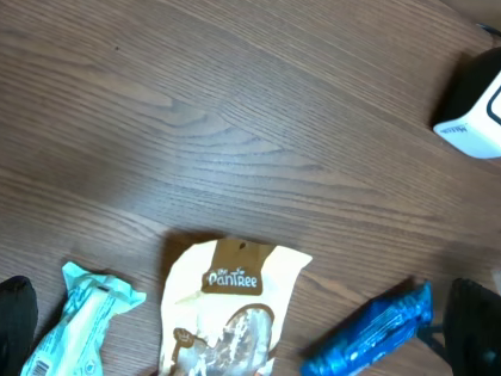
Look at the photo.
> To shift the view from the blue packet at [373, 334] toward the green packet at [104, 297], should the camera pan right or left?
left
> Seen from the camera, in which direction would pushing the blue packet at [373, 334] sideways first bring it nearer to the green packet at [104, 297]: right or left?
left
